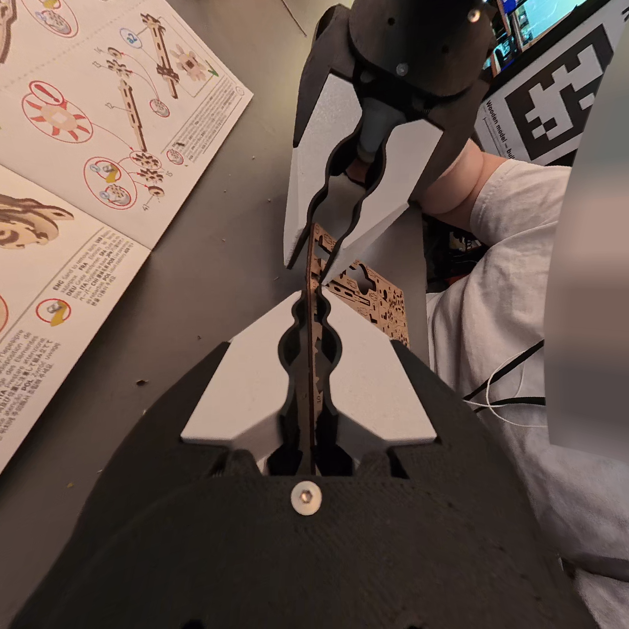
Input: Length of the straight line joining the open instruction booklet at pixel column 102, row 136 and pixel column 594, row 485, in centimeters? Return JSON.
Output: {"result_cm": 41.0}
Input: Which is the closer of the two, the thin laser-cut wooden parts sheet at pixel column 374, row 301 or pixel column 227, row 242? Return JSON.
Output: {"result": "pixel column 227, row 242"}
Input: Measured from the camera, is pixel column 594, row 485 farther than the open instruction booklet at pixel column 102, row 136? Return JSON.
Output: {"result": true}
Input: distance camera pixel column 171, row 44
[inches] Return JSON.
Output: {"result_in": 6.4}
